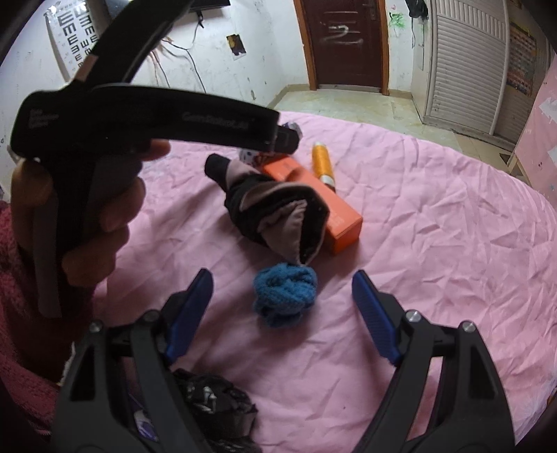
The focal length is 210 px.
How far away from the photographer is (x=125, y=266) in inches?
6.10

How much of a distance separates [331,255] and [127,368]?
178 mm

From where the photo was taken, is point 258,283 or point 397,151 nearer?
point 258,283

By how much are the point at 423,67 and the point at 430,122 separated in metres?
0.51

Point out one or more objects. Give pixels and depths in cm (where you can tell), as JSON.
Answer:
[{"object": "blue knitted ball", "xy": [285, 296], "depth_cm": 10.1}, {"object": "black-and-pink sock", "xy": [275, 213], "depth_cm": 11.4}, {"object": "orange box", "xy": [343, 216], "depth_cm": 12.7}, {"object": "black crumpled bag", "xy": [212, 408]}, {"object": "orange thread spool", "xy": [322, 162]}]

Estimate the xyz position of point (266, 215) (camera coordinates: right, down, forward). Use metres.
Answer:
(-0.009, -0.002, 0.116)

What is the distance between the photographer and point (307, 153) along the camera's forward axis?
20.5 cm

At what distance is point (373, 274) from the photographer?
0.407 ft

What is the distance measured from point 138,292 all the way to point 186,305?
0.10m

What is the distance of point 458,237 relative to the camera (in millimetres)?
121

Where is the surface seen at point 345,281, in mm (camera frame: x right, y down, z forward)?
(39, 38, 125)

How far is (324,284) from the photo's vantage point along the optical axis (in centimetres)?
12.7

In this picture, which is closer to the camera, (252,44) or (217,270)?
(217,270)

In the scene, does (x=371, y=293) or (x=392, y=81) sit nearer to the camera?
(x=371, y=293)

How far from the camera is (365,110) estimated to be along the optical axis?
66.85 inches

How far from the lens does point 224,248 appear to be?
6.12 inches

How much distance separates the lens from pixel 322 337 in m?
0.11

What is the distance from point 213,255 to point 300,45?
8.251 ft
